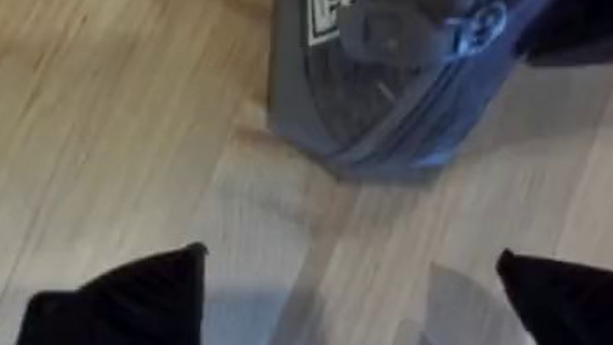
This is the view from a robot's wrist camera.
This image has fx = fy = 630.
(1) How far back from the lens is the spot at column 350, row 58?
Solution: 21 cm.
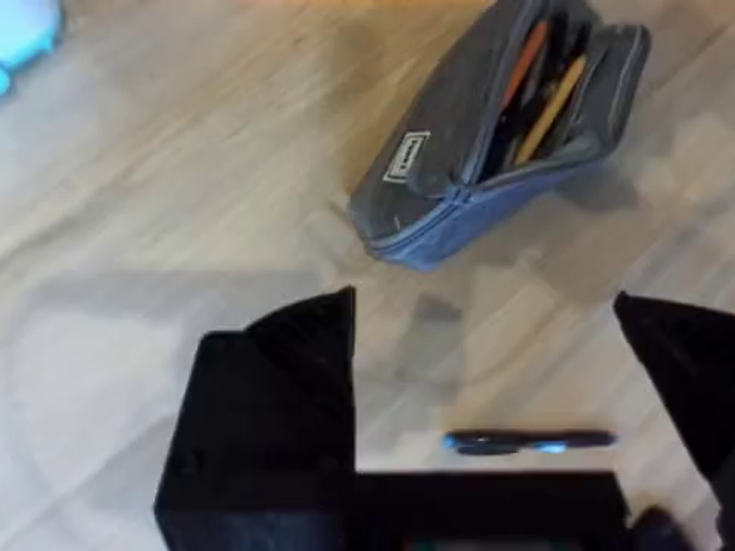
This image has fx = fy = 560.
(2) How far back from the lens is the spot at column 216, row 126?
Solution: 37 cm.
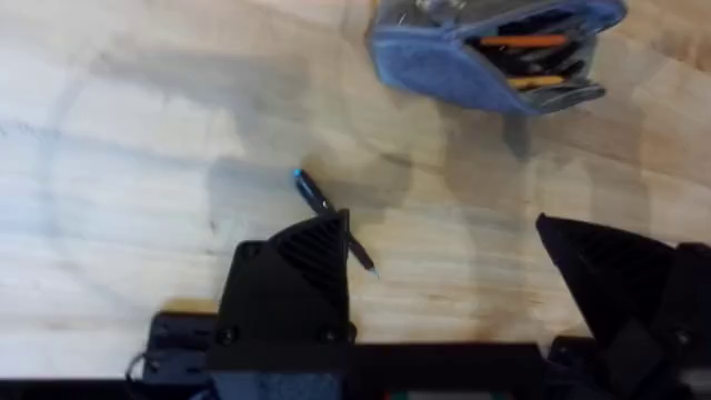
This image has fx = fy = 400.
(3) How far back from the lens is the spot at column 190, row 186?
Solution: 36 cm.
